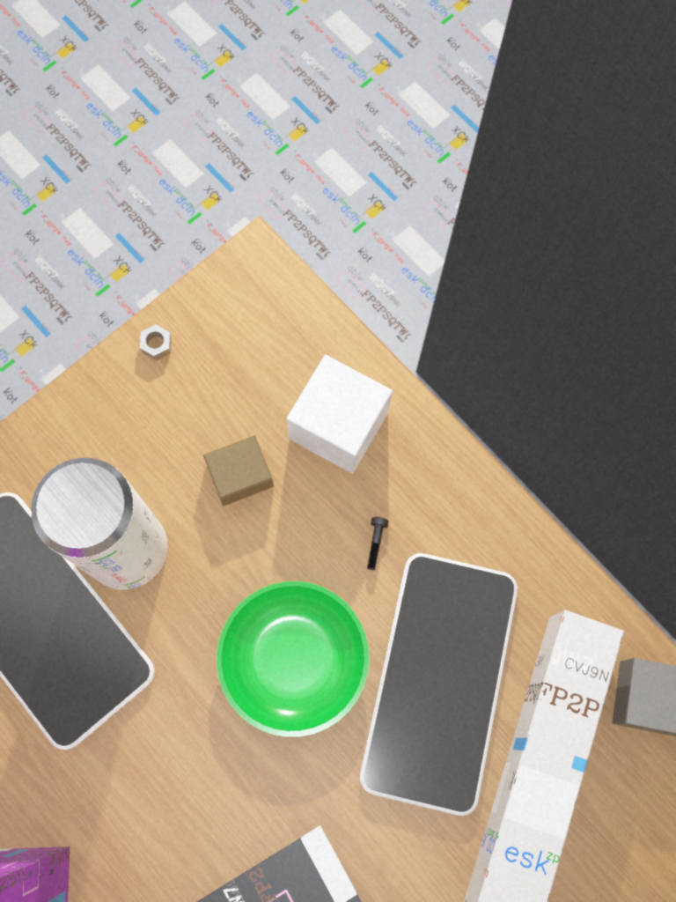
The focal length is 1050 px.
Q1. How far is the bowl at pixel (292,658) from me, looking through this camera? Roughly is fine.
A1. 65 cm

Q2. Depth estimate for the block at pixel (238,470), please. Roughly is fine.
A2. 66 cm

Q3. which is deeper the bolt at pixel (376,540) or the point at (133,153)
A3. the point at (133,153)

